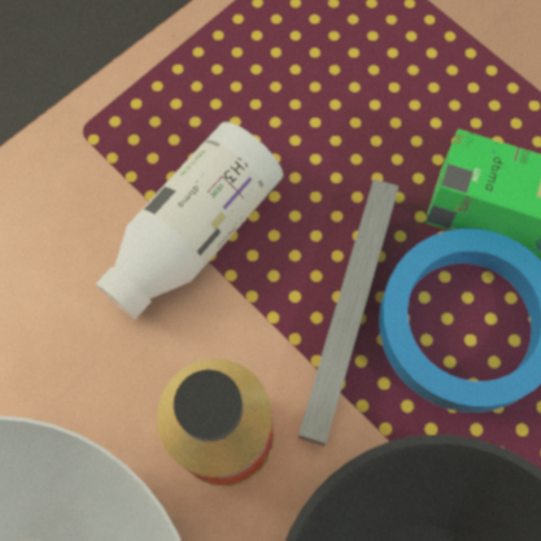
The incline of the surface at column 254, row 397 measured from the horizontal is 59°.
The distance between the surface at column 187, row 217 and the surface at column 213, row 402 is 138 mm.
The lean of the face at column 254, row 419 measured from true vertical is 31°.
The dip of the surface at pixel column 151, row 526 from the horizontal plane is 59°.
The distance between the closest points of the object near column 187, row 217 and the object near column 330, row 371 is 53 mm.
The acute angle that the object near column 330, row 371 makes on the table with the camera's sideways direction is 73°.
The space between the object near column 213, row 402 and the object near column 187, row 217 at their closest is 53 mm.
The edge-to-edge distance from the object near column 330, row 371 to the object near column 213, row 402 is 14 mm.
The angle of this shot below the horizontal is 73°.
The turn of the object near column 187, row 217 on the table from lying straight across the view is 51°.
